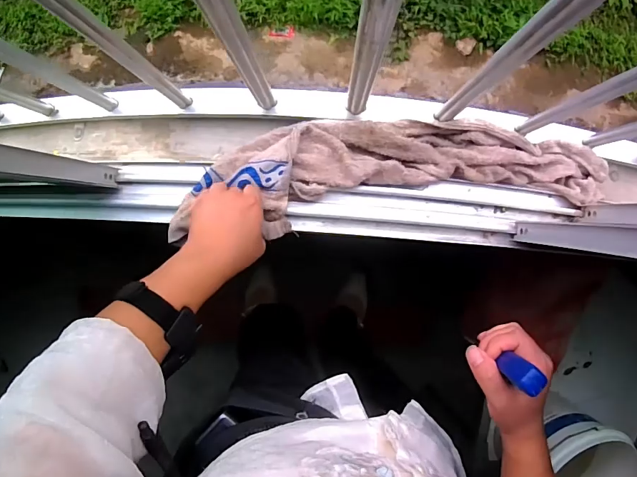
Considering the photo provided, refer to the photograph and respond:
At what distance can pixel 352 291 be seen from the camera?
1191 mm

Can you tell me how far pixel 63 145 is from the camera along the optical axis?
1.782 ft

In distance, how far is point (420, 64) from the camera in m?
1.909

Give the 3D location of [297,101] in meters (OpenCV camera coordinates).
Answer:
(-0.028, -0.175, 0.540)

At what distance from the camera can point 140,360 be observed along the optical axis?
0.301m

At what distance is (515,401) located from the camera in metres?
0.324

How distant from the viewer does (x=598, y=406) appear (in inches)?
42.60

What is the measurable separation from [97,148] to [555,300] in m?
1.117

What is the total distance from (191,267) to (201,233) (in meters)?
0.038

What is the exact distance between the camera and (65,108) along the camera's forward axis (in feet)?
1.716

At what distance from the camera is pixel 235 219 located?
410mm

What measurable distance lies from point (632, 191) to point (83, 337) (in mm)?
702

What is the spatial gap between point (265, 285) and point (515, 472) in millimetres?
967

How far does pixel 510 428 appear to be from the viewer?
1.086 feet

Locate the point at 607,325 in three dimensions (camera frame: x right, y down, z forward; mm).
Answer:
(840, 243, 1057)

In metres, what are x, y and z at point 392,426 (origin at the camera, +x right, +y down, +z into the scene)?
(0.060, 0.156, 0.337)
